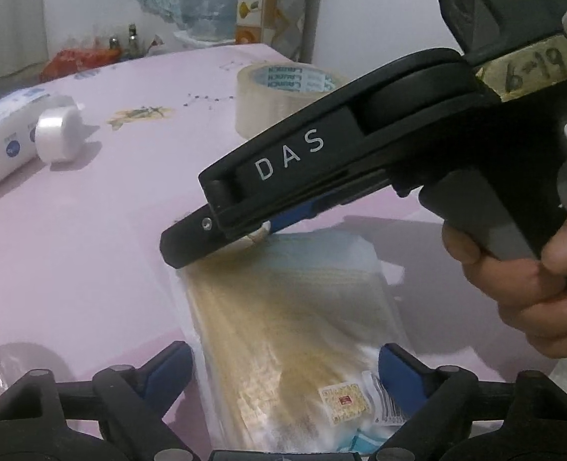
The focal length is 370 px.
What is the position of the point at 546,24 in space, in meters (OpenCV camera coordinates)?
(0.075, -0.062, 0.077)

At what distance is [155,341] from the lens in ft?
0.533

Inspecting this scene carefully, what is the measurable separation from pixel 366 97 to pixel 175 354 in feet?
0.333

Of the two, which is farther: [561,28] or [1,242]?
[1,242]

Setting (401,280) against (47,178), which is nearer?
(401,280)

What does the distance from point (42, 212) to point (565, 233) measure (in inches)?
11.35

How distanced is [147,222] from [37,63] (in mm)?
2749

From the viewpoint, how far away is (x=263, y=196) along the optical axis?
0.110 metres

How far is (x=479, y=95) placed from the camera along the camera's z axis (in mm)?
85

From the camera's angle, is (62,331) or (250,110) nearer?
(62,331)

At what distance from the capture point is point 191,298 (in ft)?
0.570

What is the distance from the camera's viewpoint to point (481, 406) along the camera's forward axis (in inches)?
3.02

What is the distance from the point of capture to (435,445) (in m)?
0.060

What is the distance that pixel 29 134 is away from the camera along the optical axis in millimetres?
252

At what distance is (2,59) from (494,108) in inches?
115.57

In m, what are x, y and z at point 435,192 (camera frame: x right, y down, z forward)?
(0.056, -0.015, 0.131)

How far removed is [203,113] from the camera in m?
0.349

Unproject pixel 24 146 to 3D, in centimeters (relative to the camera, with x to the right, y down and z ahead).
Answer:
(-21.1, -7.4, 25.0)

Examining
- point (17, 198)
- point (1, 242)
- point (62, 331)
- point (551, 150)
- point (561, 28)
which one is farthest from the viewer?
point (17, 198)

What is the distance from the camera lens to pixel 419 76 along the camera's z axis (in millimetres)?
86

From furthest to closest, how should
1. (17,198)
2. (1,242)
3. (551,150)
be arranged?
(17,198) > (1,242) > (551,150)

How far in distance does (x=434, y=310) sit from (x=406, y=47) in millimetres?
778

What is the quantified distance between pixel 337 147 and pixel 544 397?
0.085 m
